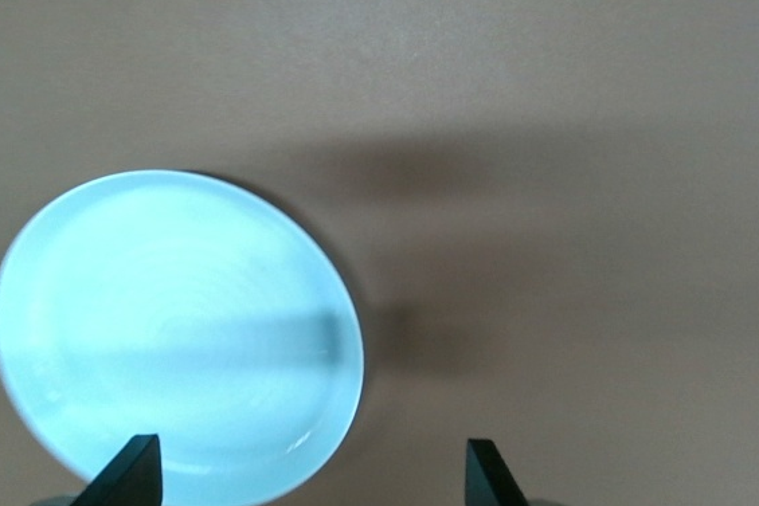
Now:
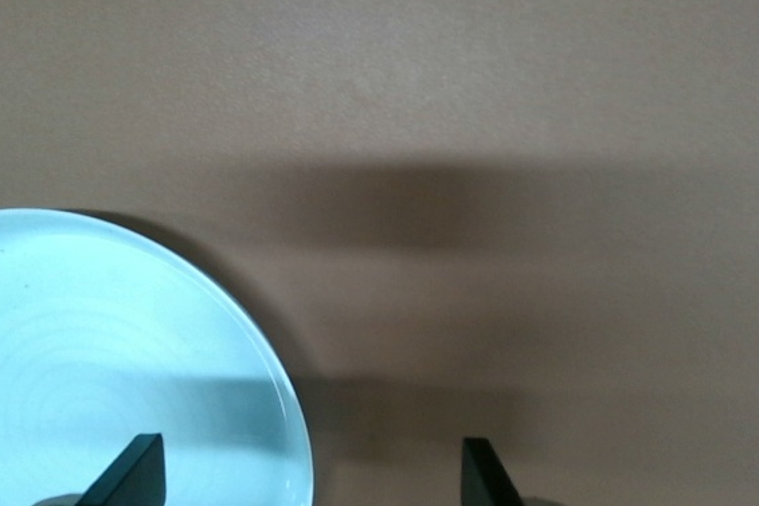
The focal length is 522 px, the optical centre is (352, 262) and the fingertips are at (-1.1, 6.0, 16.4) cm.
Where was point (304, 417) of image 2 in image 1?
[361, 336]
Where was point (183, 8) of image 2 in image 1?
[225, 8]
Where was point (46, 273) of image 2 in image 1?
[157, 218]
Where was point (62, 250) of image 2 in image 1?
[168, 200]
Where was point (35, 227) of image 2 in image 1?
[149, 182]
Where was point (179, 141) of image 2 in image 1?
[234, 110]
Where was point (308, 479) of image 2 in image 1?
[357, 383]
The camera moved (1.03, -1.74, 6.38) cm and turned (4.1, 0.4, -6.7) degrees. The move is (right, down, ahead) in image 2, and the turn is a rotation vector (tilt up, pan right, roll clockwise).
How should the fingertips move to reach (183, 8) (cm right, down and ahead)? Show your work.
Match in image 1: (225, 8)
Lens distortion: small
Corrected for the turn = (225, 8) rotated by (-4.1, -0.4, 6.7) degrees = (253, 40)
Disparity in x = 253 − 183 = 70 px
Pixels from centre = 253 − 352 = -99 px
Depth = (focal length × move right − pixels from centre × move ahead) / disparity = (522 × 1.03 − (-99) × 6.38) / 70 = (537.66 − (-631.62)) / 70 = 1169.28 / 70 = 16.7 cm
Right of the camera = (x − centre x) × depth / focal length = (183 − 352) × 16.7 / 522 = -5.4 cm
Down from the camera = (y − centre y) × depth / focal length = (8 − 262) × 16.7 / 522 = -8.1 cm
From the fingertips = (right, down, depth) − fingertips = (-5.4, -8.1, 16.7) − (-1.1, 6.0, 16.4) = (-4.3, -14.1, 0.3) cm
Between the fingers? no
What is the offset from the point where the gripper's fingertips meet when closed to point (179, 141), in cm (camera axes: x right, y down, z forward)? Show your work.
Match in image 1: (234, 110)
Lens distortion: small
Corrected for the turn = (234, 110) rotated by (-4.1, -0.4, 6.7) degrees = (249, 137)
Disparity in x = 249 − 179 = 70 px
Pixels from centre = 249 − 352 = -103 px
Depth = (focal length × move right − pixels from centre × move ahead) / disparity = (522 × 1.03 − (-103) × 6.38) / 70 = (537.66 − (-657.14)) / 70 = 1194.8 / 70 = 17.1 cm
Right of the camera = (x − centre x) × depth / focal length = (179 − 352) × 17.1 / 522 = -5.7 cm
Down from the camera = (y − centre y) × depth / focal length = (141 − 262) × 17.1 / 522 = -4.0 cm
From the fingertips = (right, down, depth) − fingertips = (-5.7, -4.0, 17.1) − (-1.1, 6.0, 16.4) = (-4.6, -10.0, 0.7) cm
Between the fingers? no
